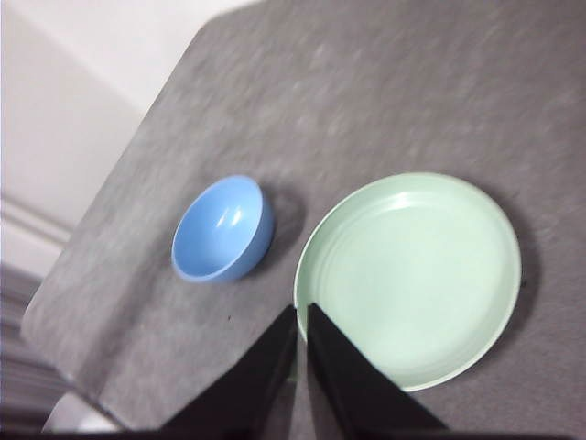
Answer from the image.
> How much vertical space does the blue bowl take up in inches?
2.1 in
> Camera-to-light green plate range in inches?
14.5 in
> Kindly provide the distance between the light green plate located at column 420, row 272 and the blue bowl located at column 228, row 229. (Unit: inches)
10.2 in
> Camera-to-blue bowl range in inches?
20.8 in
